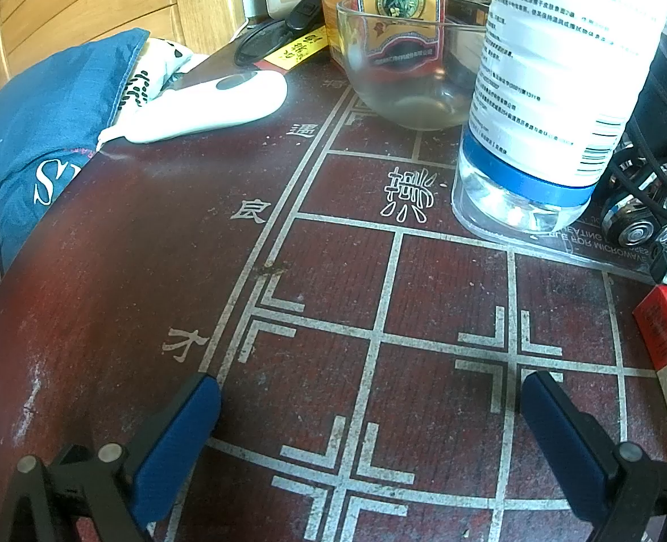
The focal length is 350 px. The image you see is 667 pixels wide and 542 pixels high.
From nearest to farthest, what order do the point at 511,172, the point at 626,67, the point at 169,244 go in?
the point at 626,67 < the point at 511,172 < the point at 169,244

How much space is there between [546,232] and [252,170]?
17.3 centimetres

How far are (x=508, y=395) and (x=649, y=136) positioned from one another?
6.02 inches

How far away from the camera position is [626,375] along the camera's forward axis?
113 mm

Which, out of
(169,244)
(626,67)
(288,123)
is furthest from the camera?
(288,123)

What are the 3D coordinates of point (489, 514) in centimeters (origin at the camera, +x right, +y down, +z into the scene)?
(5.3, 8.6, 9.2)

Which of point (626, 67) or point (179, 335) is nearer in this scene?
point (626, 67)

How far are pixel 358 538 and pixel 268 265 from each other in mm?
124

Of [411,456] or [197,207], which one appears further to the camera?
[197,207]

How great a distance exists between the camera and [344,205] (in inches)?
7.28

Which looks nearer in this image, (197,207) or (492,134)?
(492,134)

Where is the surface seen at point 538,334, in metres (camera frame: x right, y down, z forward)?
(0.088, 0.027, 0.132)

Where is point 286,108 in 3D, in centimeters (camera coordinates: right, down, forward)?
(-3.8, -12.7, 25.2)

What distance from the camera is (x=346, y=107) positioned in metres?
0.246

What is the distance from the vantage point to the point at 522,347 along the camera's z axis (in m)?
0.129

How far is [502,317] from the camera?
0.139 m

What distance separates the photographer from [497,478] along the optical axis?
3.93 inches

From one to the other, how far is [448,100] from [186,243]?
0.174 meters

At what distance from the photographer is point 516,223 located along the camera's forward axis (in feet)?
0.501

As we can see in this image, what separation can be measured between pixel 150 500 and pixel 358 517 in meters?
0.070

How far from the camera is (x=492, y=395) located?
0.392 ft

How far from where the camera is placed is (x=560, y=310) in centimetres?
13.7
